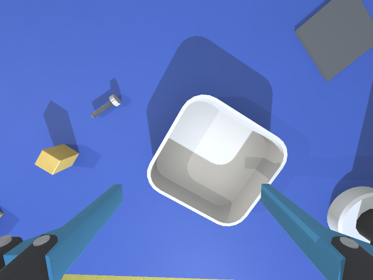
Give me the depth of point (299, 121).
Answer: 20.7 centimeters.
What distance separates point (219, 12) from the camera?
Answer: 18.3 centimeters.
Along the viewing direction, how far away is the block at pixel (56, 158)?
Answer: 18.0 centimeters.
